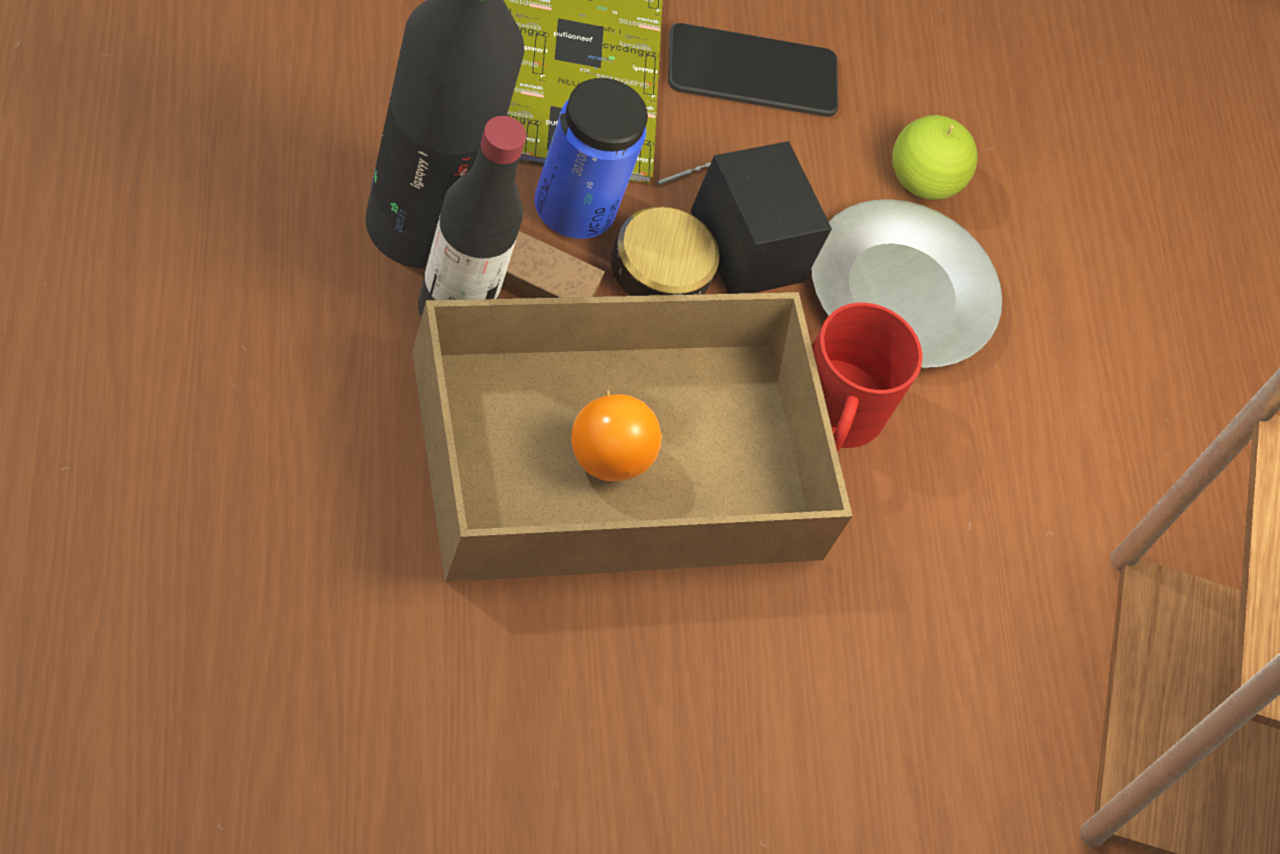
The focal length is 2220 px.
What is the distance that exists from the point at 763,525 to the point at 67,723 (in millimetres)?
520

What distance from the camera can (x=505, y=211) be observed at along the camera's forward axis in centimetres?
163.0

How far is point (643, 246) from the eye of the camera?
5.908ft

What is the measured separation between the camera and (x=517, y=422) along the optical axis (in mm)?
1729

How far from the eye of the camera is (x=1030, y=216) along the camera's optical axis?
1.957 meters

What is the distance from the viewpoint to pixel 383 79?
73.61 inches

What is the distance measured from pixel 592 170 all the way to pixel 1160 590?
564mm

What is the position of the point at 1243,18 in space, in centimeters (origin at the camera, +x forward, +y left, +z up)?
(214.3, -58.2, 39.4)

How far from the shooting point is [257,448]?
5.477 ft

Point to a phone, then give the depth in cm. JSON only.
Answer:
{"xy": [753, 70], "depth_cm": 195.7}

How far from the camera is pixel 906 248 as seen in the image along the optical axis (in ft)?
6.240

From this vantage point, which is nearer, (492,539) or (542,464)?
(492,539)

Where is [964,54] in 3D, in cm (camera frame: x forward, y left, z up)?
(203.6, -29.8, 34.2)

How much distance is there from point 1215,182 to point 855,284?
39.2 centimetres

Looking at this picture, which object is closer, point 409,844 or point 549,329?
point 409,844

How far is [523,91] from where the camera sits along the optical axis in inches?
74.17

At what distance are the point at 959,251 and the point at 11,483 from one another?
2.655 ft

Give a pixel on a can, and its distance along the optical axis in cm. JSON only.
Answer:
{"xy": [664, 254], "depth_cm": 180.2}

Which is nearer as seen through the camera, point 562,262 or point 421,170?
point 421,170
